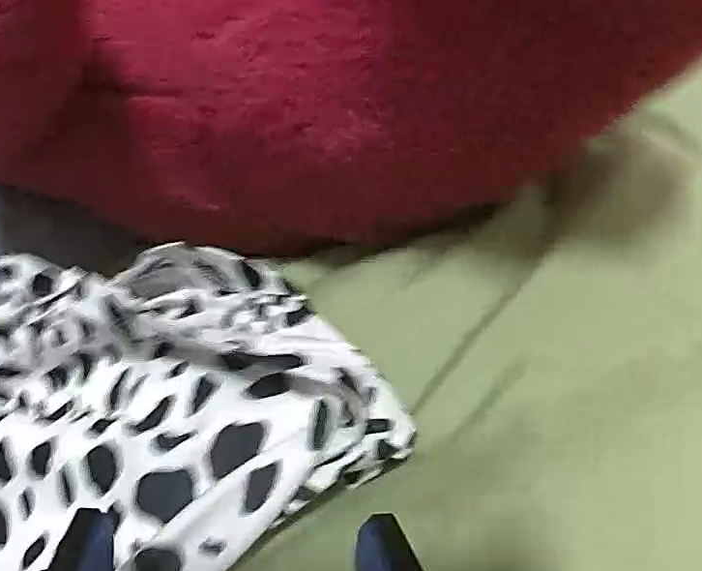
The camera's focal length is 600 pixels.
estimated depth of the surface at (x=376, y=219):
0.211m
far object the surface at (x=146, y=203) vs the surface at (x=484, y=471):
the surface at (x=146, y=203)
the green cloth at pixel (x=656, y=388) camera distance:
0.153m
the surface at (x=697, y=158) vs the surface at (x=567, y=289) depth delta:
0.035m
